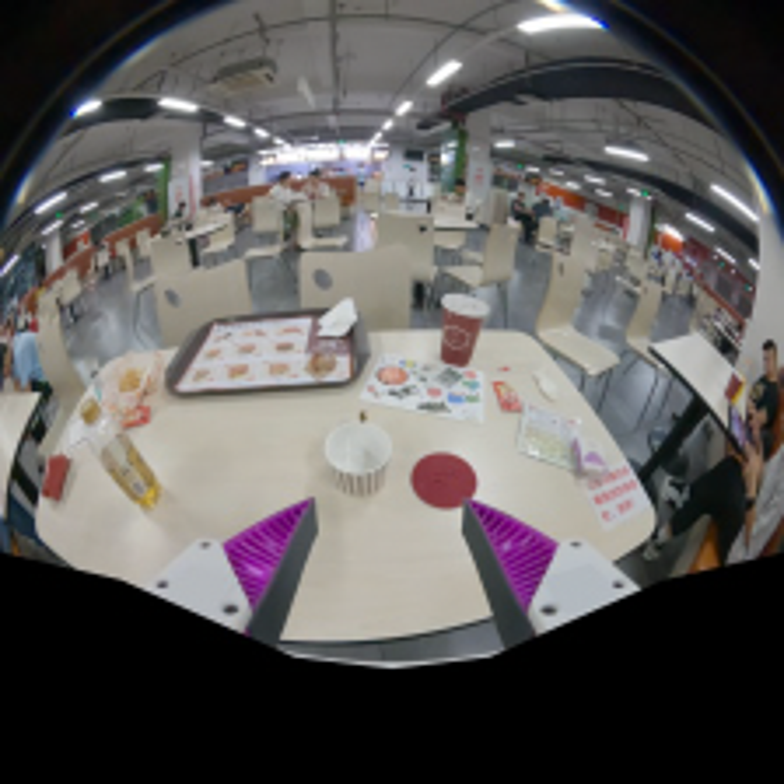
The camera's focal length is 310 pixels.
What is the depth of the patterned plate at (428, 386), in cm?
56.6
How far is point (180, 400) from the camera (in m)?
0.479
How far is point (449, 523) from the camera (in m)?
0.347
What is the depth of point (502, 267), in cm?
187.4
